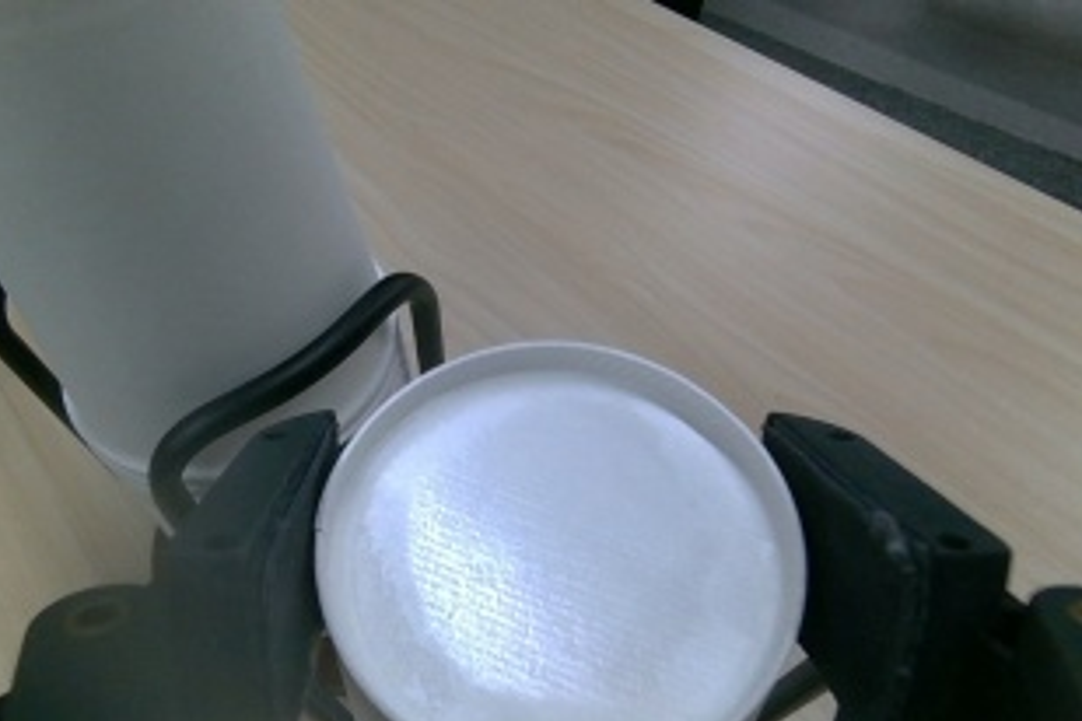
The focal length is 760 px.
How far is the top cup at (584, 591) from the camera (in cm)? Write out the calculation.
Physical size ≈ 4.8 cm
Endpoints: (320, 591), (803, 591)
Size in the image = 803 - 320 = 483 px
Distance = focal length × physical size / size in the image = 760 × 4.8 / 483 = 7.6 cm
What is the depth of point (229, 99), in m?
0.11
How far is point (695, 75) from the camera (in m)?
0.41
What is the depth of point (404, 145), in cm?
38.5
